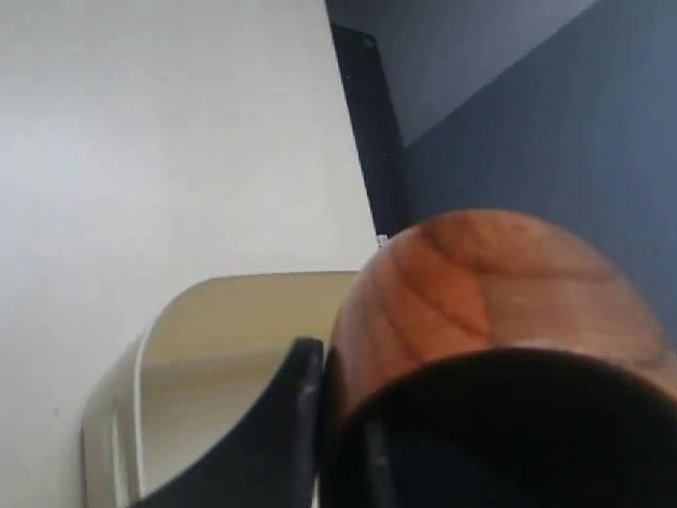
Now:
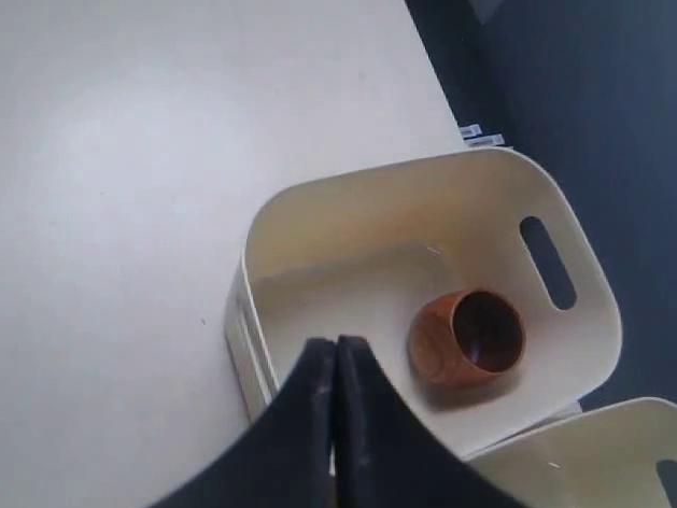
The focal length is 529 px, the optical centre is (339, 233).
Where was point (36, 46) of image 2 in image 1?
out of view
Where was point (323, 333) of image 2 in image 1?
[200, 441]
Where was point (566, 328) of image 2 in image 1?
hidden
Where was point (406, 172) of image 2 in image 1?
[333, 284]
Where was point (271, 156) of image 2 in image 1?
[185, 230]
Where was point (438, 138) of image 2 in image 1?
[357, 246]
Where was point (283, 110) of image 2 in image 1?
[209, 184]
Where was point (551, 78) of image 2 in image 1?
[459, 209]
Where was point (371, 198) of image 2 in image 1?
[291, 302]
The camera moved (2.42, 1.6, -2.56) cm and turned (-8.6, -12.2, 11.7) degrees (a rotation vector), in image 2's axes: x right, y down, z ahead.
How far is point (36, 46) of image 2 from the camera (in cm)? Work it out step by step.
Same point in image 1: out of view, so can't triangulate
Estimated depth ≈ 44.7 cm
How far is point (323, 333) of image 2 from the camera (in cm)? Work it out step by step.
Same point in image 1: (200, 441)
Lens distortion: small
Corrected for the turn = (200, 441) rotated by (8.6, 12.2, -11.7) degrees = (353, 361)
Disparity in x = 353 - 323 = 30 px
Pixels from centre = 353 - 339 = 14 px
Depth = (focal length × move right - pixels from centre × move ahead) / disparity = (529 × 2.42 - 14 × (-2.56)) / 30 = (1280.18 - (-35.84)) / 30 = 1316.02 / 30 = 43.9 cm
